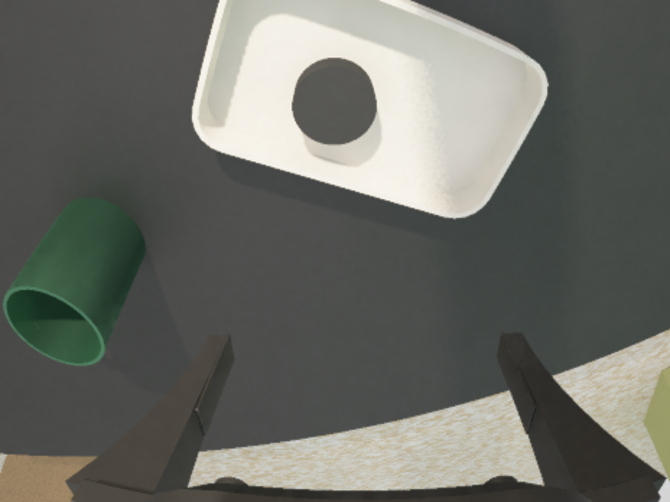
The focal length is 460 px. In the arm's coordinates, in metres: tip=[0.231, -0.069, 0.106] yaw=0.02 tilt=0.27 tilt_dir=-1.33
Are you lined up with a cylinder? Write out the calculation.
Cylinder: pixel (334, 101)
Where the gripper would land: (343, 83)
Error right in the image: about -0.006 m
Error up in the image: about -0.013 m
Image right, in the arm's axes = (cos(yaw), sin(yaw)) = (cos(0.02), sin(0.02)) = (1.000, 0.020)
Image up, in the arm's axes = (-sin(yaw), cos(yaw)) = (-0.020, 1.000)
Move = error right * image right + error up * image up = -0.006 * (1.000, 0.020) + (-0.013) * (-0.020, 1.000) = (-0.006, -0.013) m
Target = tip + move = (0.231, -0.069) + (-0.006, -0.013) = (0.225, -0.082) m
Length of the move = sqrt((-0.006)^2 + (-0.013)^2) = 0.014 m
Lined up (within 0.02 m)? 0.014 < 0.02, so yes
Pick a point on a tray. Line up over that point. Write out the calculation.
Tray: pixel (410, 64)
Where the gripper would land: (343, 83)
Error right in the image: about 0.046 m
Error up in the image: about 0.005 m
Image right, in the arm's axes = (cos(yaw), sin(yaw)) = (cos(0.02), sin(0.02)) = (1.000, 0.020)
Image up, in the arm's axes = (-sin(yaw), cos(yaw)) = (-0.020, 1.000)
Move = error right * image right + error up * image up = 0.046 * (1.000, 0.020) + 0.005 * (-0.020, 1.000) = (0.046, 0.006) m
Target = tip + move = (0.231, -0.069) + (0.046, 0.006) = (0.277, -0.063) m
Length of the move = sqrt(0.046^2 + 0.006^2) = 0.046 m
Already lined up (within 0.02 m)? 0.046 >= 0.02, so no
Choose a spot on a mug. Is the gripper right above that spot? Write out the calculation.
Mug: pixel (80, 276)
Where the gripper would land: (343, 83)
Error right in the image: about -0.190 m
Error up in the image: about -0.102 m
Image right, in the arm's axes = (cos(yaw), sin(yaw)) = (cos(0.02), sin(0.02)) = (1.000, 0.020)
Image up, in the arm's axes = (-sin(yaw), cos(yaw)) = (-0.020, 1.000)
Move = error right * image right + error up * image up = -0.190 * (1.000, 0.020) + (-0.102) * (-0.020, 1.000) = (-0.188, -0.106) m
Target = tip + move = (0.231, -0.069) + (-0.188, -0.106) = (0.043, -0.175) m
Length of the move = sqrt((-0.188)^2 + (-0.106)^2) = 0.216 m
Lined up (within 0.02 m)? 0.216 >= 0.02, so no
